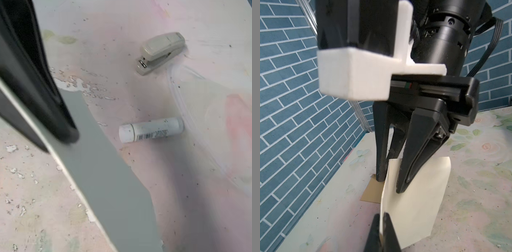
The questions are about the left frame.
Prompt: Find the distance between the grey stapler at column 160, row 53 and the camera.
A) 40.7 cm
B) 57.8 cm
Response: A

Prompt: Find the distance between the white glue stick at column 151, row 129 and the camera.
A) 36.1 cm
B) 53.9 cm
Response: A

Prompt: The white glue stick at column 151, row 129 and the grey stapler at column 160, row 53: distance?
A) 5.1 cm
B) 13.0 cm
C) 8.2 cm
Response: B

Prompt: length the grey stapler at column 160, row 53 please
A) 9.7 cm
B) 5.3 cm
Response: A

